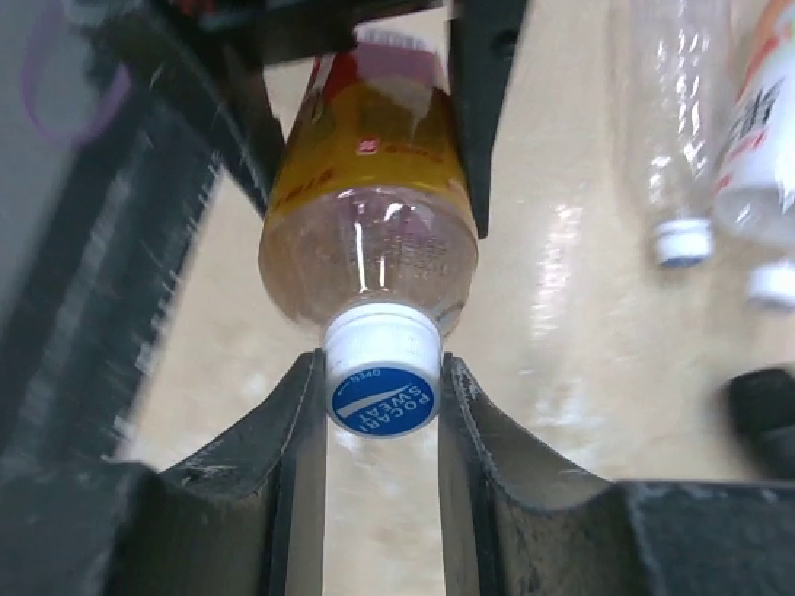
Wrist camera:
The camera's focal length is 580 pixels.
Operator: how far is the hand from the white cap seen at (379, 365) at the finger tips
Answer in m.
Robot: 0.02 m.
